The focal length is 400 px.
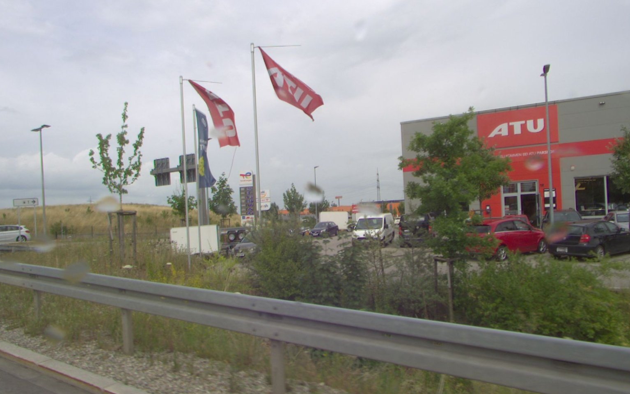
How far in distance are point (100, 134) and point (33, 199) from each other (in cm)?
2078

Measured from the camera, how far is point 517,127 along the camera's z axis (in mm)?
30896

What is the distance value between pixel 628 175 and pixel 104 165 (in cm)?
2054

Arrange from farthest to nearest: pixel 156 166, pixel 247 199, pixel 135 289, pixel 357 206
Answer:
1. pixel 357 206
2. pixel 156 166
3. pixel 247 199
4. pixel 135 289

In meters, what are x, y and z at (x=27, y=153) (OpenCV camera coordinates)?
(-7.22, -1.05, 10.19)

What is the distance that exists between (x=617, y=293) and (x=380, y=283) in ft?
19.1

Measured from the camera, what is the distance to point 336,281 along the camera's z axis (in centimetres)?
715

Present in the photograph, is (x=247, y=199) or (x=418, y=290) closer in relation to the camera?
(x=418, y=290)

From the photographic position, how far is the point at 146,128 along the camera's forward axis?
42.3 feet

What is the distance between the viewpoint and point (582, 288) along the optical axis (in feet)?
28.8

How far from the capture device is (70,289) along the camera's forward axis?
183 inches

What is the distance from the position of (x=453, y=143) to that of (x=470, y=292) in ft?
11.2

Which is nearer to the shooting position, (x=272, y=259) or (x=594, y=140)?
(x=272, y=259)

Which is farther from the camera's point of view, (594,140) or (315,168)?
(315,168)

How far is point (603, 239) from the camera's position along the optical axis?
14.5 metres

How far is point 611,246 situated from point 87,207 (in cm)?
6584

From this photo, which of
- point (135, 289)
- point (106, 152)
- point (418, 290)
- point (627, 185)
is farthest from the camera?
point (627, 185)

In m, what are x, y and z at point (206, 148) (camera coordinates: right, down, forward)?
(-5.87, -2.52, 21.96)

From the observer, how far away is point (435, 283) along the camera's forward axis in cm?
1045

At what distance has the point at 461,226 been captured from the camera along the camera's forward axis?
9.14 m

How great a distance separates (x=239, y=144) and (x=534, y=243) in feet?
43.3

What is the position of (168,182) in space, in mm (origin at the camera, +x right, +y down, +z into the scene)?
(-16920, -1629, 46466)

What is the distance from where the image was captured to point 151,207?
243 ft
